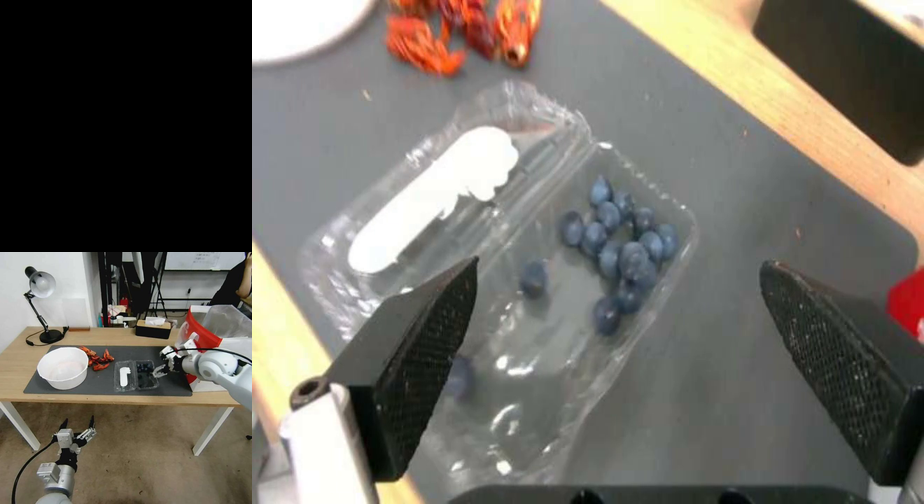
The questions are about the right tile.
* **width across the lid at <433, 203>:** 0.097m
